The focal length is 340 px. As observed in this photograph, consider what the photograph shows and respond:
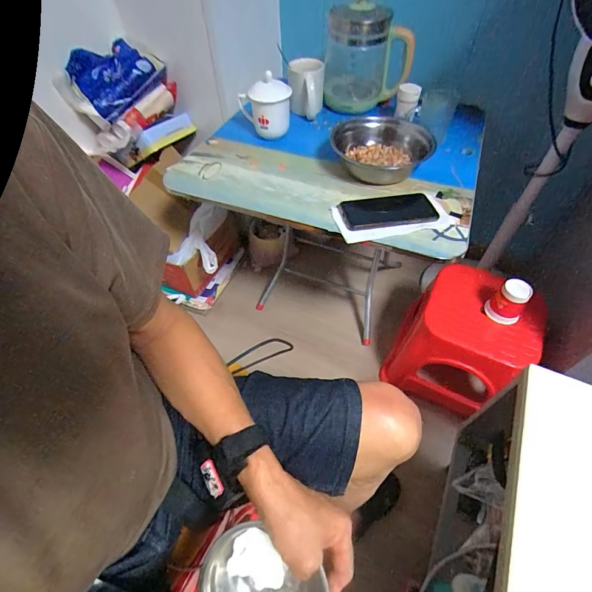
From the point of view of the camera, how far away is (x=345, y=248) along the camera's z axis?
105.5 cm

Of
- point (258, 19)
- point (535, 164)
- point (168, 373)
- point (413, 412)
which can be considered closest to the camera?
point (168, 373)

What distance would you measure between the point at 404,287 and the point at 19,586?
3.349ft

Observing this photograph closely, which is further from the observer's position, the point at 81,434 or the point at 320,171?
the point at 320,171

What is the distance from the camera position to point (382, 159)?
0.697 meters

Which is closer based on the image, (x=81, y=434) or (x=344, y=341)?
(x=81, y=434)

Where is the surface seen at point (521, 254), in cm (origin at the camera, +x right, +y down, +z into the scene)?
(64.8, -11.9, 97.9)

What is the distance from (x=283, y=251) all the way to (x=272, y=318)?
0.718ft

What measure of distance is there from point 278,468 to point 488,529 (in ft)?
1.554

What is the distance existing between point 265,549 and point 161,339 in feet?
0.837

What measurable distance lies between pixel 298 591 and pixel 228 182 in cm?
63.0

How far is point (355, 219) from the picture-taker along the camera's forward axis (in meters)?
0.616

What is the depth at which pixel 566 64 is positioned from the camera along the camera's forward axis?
1.747 ft

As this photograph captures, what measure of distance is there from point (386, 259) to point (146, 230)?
825 mm

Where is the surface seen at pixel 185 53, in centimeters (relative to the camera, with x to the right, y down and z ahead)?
(-27.4, -60.2, 84.6)

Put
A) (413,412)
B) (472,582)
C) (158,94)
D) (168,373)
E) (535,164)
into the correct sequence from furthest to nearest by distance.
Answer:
(158,94) → (535,164) → (472,582) → (413,412) → (168,373)

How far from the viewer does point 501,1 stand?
0.385 metres

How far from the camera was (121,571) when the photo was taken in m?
0.364

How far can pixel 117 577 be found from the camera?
0.359 meters

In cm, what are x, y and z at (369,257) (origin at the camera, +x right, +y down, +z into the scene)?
(22.6, -11.8, 104.6)

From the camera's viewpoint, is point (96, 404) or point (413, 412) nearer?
point (96, 404)

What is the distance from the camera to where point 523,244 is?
3.157ft

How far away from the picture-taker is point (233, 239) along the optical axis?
3.676ft
